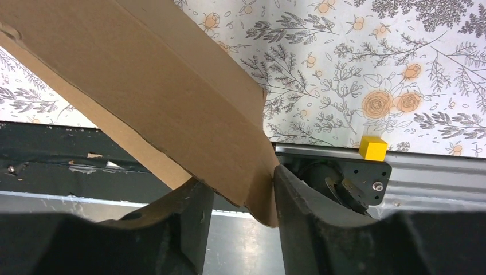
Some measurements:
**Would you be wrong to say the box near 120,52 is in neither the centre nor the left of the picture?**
Yes.

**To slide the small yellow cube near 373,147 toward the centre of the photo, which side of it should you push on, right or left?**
Right.

